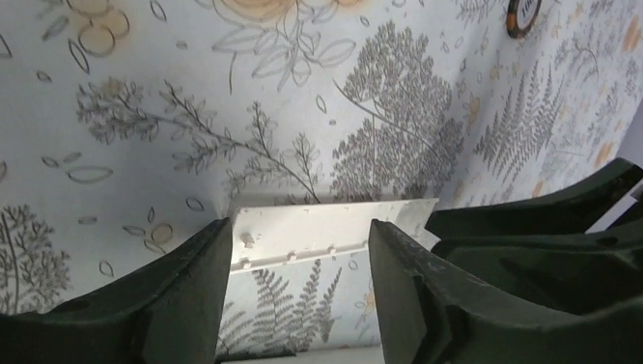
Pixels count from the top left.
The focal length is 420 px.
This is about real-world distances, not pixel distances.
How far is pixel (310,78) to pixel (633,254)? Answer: The distance is about 16.3cm.
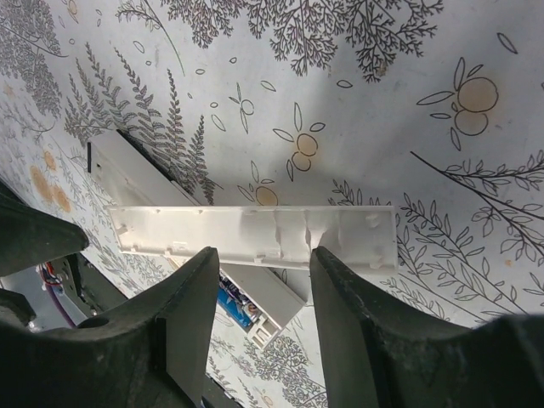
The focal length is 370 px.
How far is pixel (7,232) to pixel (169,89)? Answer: The distance is about 11.3cm.
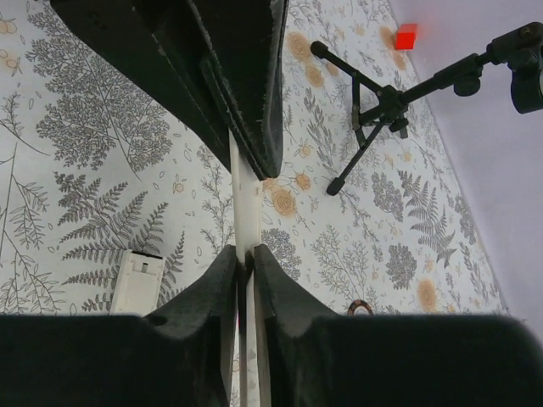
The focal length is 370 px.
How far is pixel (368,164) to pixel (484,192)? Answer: The distance is about 25.6cm.
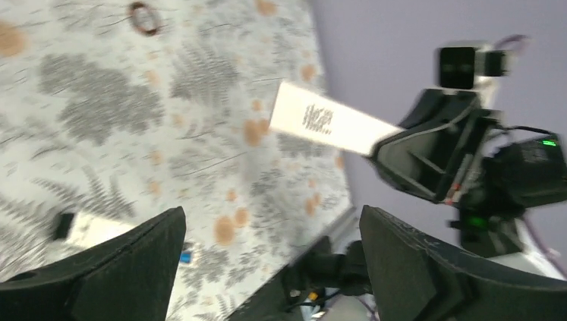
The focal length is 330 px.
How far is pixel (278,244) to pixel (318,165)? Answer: The distance is about 24.4cm.
